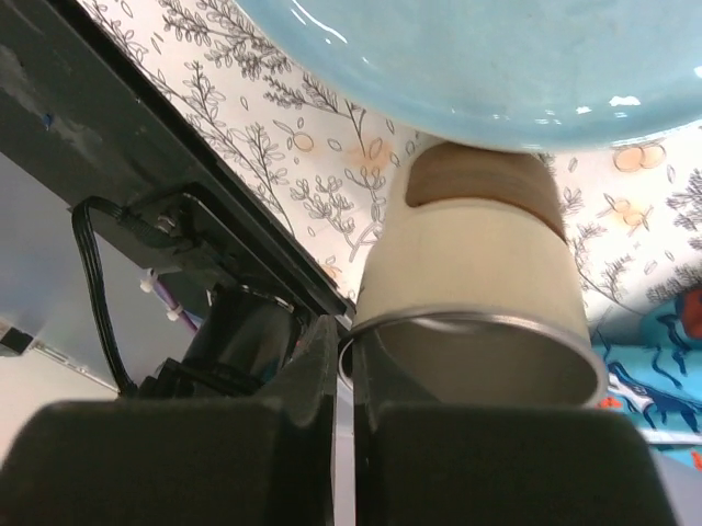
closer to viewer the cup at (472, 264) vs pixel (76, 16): The cup at (472, 264)
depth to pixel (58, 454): 3.1 cm
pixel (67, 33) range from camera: 17.1 cm
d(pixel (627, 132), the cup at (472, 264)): 7.1 cm
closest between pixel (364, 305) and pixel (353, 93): Pixel (364, 305)
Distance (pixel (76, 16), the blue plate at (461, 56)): 14.9 cm
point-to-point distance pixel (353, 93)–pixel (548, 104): 6.2 cm
